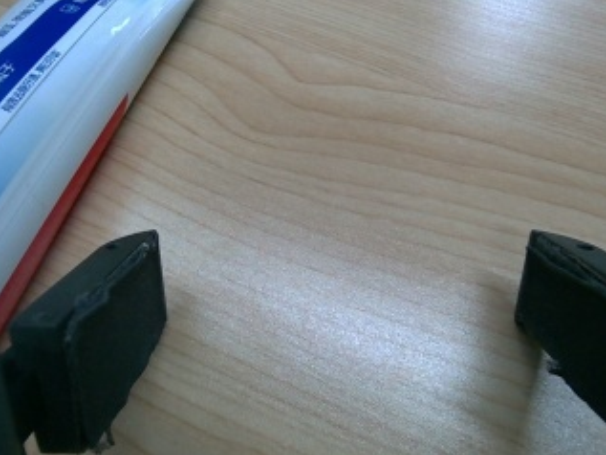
**Give the depth of the surface at 597,297 relative to the camera. Measure in millimetres. Digits only.**
67

**Give the depth of the tube seen at 2,132 relative to the camera. Measure in millimetres. Digits only.**
93

**Give the depth of the surface at 255,431 relative to the camera. Measure in millimetres. Digits only.**
91

**Give the depth of the surface at 96,232 relative to the camera. Measure in millimetres. Digits only.**
114

